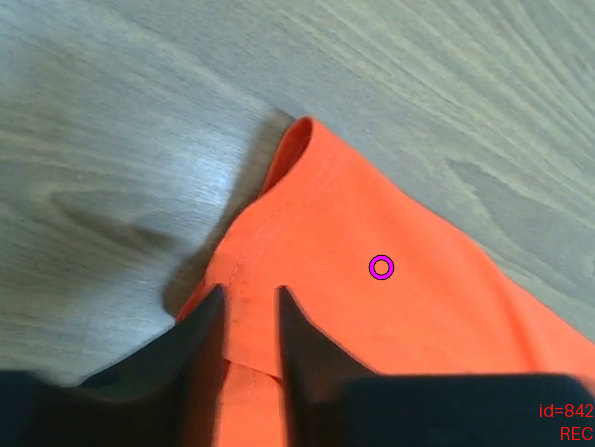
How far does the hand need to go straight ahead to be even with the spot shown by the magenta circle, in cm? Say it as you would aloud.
four centimetres
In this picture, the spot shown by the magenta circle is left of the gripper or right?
right
